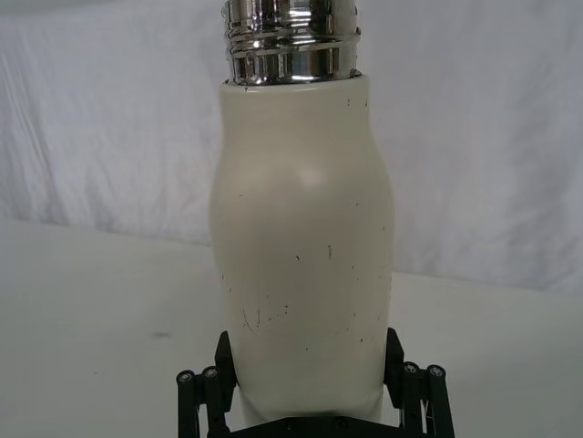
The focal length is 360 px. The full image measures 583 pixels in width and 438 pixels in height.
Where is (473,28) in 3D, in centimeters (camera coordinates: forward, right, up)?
(34.3, 17.2, 18.9)

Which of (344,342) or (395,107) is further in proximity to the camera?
(395,107)

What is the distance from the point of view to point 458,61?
35.7 cm

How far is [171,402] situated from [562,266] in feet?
1.413

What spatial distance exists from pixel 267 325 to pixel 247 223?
0.038 meters

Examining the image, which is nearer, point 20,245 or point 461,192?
point 461,192

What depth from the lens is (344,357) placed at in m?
0.129

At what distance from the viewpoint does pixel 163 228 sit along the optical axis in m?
0.587

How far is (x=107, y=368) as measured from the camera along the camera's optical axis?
0.296 m

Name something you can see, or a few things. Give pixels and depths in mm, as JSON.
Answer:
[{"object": "thermos", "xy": [301, 228], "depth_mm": 105}]

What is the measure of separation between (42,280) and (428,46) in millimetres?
505

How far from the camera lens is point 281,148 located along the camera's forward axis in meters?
0.101

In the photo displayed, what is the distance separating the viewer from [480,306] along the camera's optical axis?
351 mm

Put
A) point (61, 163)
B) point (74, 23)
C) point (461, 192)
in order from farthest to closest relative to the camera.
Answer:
point (61, 163) → point (74, 23) → point (461, 192)

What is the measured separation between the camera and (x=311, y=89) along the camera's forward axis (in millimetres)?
97

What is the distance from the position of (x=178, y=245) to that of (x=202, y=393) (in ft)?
1.227

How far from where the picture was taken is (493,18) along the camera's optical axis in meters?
0.336

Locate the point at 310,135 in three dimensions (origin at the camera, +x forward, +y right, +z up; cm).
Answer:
(10.1, 0.4, 2.5)
